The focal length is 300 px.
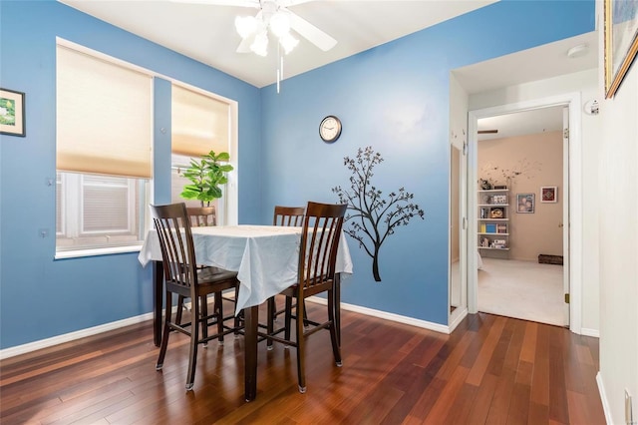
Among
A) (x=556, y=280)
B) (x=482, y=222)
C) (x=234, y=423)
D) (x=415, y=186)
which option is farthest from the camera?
(x=482, y=222)

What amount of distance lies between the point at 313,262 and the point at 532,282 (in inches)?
162

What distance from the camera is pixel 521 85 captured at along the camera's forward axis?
297 cm

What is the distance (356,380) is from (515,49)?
2.72 m

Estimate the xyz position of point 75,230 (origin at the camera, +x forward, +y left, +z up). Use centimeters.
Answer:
(272, 218, -17)

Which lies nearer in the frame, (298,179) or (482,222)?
(298,179)

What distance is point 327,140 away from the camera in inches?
138

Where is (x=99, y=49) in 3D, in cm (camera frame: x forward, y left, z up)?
(267, 193, 143)

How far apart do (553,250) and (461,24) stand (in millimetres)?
5720

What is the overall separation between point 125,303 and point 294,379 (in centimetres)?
188

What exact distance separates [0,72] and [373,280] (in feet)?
11.4

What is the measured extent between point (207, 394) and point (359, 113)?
9.25 feet

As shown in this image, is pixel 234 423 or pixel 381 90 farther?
pixel 381 90

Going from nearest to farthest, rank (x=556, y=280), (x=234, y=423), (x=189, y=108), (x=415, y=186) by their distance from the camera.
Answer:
(x=234, y=423) < (x=415, y=186) < (x=189, y=108) < (x=556, y=280)

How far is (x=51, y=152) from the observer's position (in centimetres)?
241

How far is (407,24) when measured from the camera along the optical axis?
275 cm

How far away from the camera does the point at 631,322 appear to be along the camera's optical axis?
1.06 meters

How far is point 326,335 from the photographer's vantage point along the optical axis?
2.62 m

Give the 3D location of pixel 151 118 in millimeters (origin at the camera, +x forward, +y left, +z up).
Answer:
(3076, 1698, 952)

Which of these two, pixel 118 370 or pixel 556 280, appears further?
pixel 556 280

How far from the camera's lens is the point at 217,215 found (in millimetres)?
3904

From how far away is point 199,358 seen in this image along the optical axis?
7.23ft

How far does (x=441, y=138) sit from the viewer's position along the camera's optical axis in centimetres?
274
